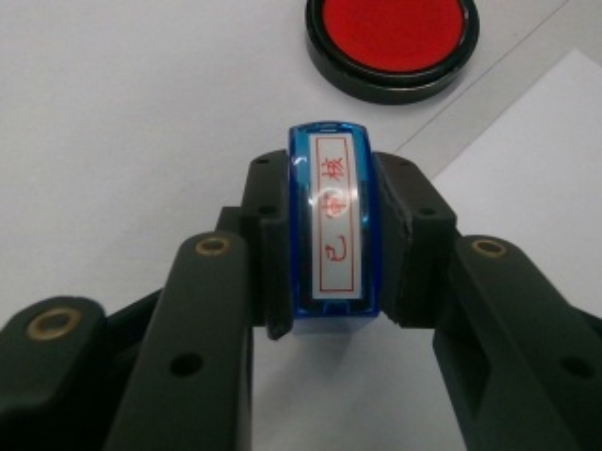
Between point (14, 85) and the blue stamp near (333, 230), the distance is 5.9 in.
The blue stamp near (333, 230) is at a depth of 4.0 in.
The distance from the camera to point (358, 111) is 6.3 in.
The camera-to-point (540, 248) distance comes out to 5.7 in.
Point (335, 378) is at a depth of 5.2 in.
